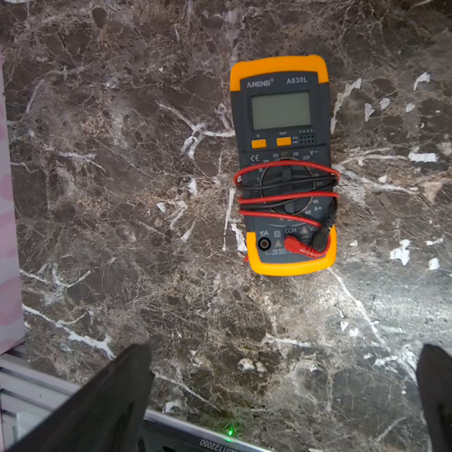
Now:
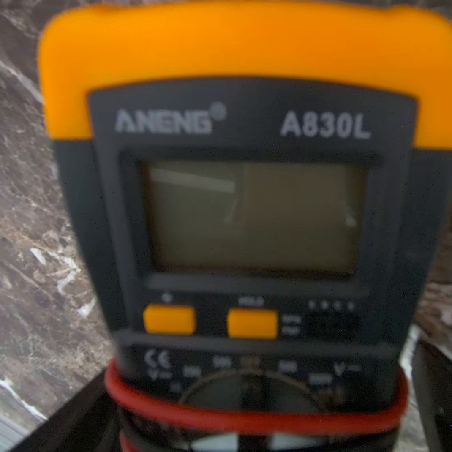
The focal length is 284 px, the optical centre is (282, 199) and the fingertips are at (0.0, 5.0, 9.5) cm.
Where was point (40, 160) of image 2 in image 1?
[174, 147]
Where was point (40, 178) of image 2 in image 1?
[172, 157]
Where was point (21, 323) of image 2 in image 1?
[135, 269]
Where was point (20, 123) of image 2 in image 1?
[168, 131]
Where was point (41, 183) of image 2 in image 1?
[173, 159]
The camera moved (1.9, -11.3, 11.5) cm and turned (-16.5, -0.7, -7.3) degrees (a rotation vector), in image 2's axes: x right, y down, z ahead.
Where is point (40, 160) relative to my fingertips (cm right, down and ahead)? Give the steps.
Same point in image 1: (174, 147)
Lens distortion: small
With the camera's turn undone = (174, 147) rotated by (16.5, 0.7, 7.3) degrees = (180, 40)
Shift in x = 180 − 40 = 140 px
Pixels from centre = 180 − 282 = -102 px
Depth = (focal length × move right − pixels from centre × move ahead) ÷ shift = (284 × 1.9 − (-102) × 11.5) ÷ 140 = (539.6 − (-1173)) ÷ 140 = 1712.6 ÷ 140 = 12.2 cm
Right of the camera = (x − centre x) × depth ÷ focal length = (40 − 282) × 12.2 ÷ 284 = -10.4 cm
Down from the camera = (y − centre y) × depth ÷ focal length = (160 − 199) × 12.2 ÷ 284 = -1.7 cm
Offset = (right, down, depth) − fingertips = (-10.4, -1.7, 12.2) − (0.0, 5.0, 9.5) = (-10.4, -6.7, 2.7) cm
If I closed now, would that point be between the fingertips? no
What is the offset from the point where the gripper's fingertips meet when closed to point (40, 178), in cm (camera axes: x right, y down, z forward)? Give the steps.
Same point in image 1: (172, 157)
Lens distortion: small
With the camera's turn undone = (172, 157) rotated by (16.5, 0.7, 7.3) degrees = (178, 52)
Shift in x = 178 − 40 = 138 px
Pixels from centre = 178 − 282 = -104 px
Depth = (focal length × move right − pixels from centre × move ahead) ÷ shift = (284 × 1.9 − (-104) × 11.5) ÷ 138 = (539.6 − (-1196)) ÷ 138 = 1735.6 ÷ 138 = 12.6 cm
Right of the camera = (x − centre x) × depth ÷ focal length = (40 − 282) × 12.6 ÷ 284 = -10.7 cm
Down from the camera = (y − centre y) × depth ÷ focal length = (178 − 199) × 12.6 ÷ 284 = -0.9 cm
Offset = (right, down, depth) − fingertips = (-10.7, -0.9, 12.6) − (0.0, 5.0, 9.5) = (-10.7, -5.9, 3.1) cm
If I closed now, would that point be between the fingertips? no
